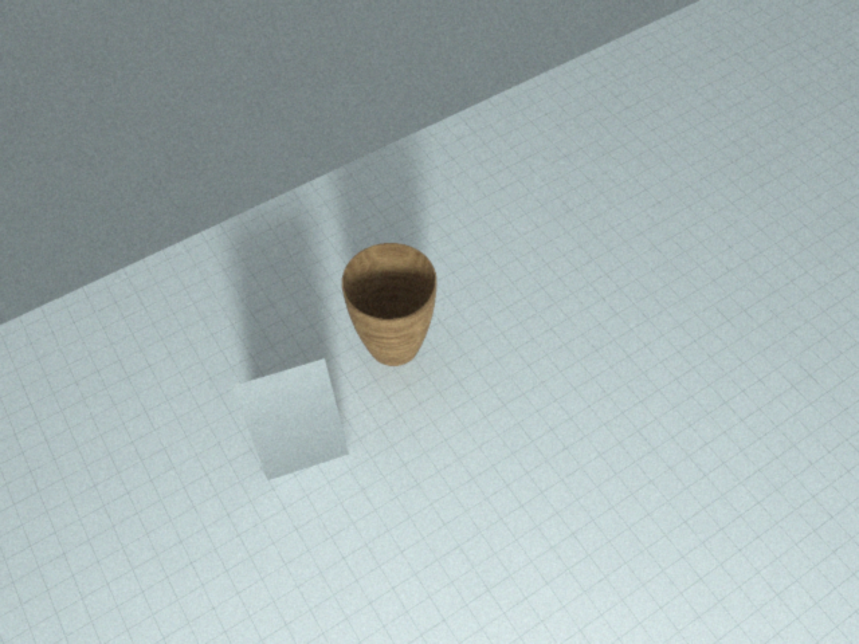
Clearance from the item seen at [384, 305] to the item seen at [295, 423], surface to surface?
2.0 inches.
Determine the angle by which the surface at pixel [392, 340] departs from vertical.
6°.
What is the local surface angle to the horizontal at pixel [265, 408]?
76°.
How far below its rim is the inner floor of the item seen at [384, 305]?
3.5 inches.
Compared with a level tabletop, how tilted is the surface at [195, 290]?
0°.
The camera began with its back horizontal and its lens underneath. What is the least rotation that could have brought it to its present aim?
32°.
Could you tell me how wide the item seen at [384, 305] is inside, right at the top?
2.7 inches.
